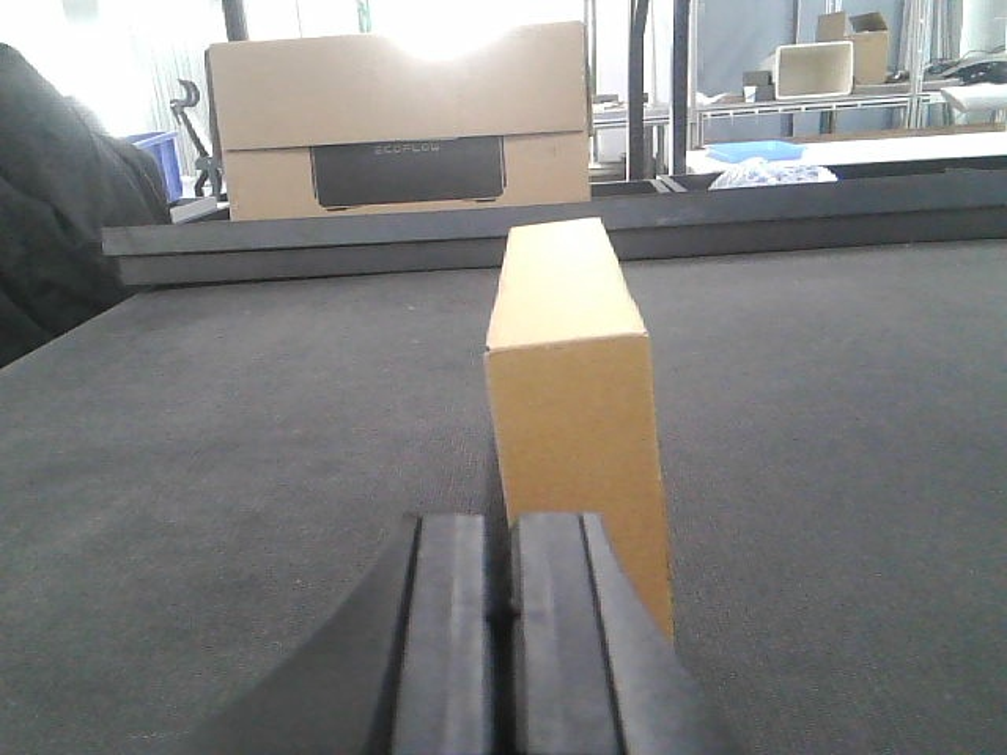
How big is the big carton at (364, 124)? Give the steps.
Physical span ~ 45.8 cm
Opposite edges: (219, 134), (586, 110)
Span in the image = sqrt((586 - 219)**2 + (134 - 110)**2) = 368 px
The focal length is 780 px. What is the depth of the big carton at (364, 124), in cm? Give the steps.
Distance from the camera = focal length * physical span / span in the image = 780 * 45.8 / 368 = 97.1 cm
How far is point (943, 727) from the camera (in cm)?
27.4
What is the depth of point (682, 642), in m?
0.332
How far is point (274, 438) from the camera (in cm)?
55.7
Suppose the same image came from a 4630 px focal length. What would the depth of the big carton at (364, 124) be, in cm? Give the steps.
Distance from the camera = focal length * physical span / span in the image = 4630 * 45.8 / 368 = 576.2 cm
